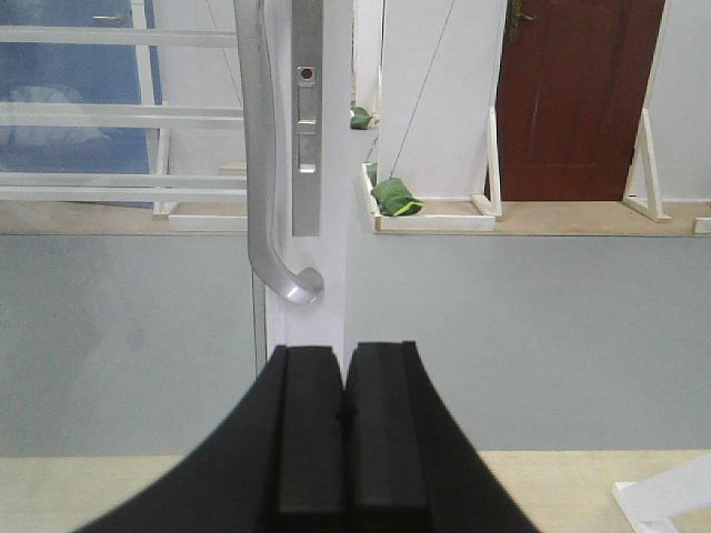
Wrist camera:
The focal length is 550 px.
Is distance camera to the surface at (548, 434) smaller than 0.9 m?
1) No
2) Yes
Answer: 1
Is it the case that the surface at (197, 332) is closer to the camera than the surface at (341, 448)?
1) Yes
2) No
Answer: 2
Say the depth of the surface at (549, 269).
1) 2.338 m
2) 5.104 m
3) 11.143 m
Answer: 1
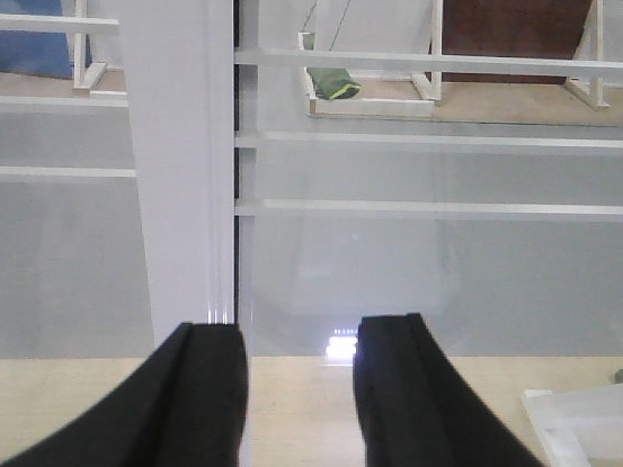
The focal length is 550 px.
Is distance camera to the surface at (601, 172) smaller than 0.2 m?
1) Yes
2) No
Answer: 2
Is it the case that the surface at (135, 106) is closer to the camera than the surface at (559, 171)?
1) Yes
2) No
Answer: 1
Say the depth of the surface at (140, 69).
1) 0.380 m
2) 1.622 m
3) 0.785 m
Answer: 1
